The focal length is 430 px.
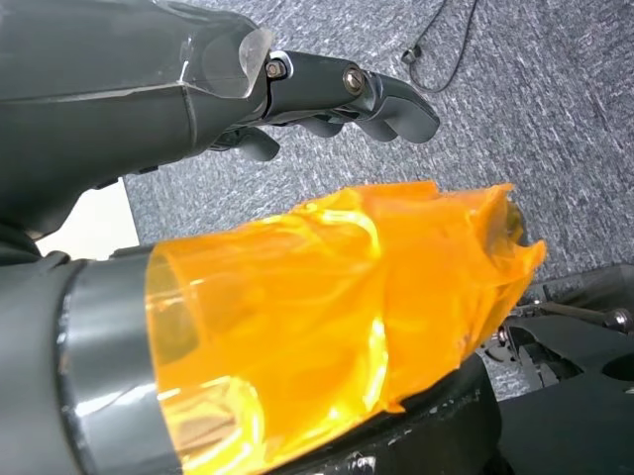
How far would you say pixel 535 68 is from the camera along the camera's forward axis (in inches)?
20.21

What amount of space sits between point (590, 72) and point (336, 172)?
37.7 cm

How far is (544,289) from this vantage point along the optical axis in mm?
524

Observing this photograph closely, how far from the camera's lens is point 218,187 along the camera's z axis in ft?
2.992

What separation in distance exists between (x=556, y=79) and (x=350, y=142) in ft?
0.991

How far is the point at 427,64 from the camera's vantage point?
1.953 ft

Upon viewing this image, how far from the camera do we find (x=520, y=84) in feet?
1.724

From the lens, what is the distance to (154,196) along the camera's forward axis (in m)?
1.070

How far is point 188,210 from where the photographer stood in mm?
985

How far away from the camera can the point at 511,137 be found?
0.540 m

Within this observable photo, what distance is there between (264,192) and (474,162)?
0.402 m

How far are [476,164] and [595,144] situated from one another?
0.450ft

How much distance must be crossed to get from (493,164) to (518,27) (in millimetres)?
168

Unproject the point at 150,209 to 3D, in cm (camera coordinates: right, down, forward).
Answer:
(-41.9, -7.1, 108.6)

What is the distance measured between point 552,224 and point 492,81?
0.644 feet

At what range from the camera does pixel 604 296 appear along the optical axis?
0.484 meters

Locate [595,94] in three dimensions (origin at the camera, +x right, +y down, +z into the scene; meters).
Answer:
(0.318, -0.163, 0.479)

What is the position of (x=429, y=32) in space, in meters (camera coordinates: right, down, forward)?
(0.155, -0.284, 0.588)
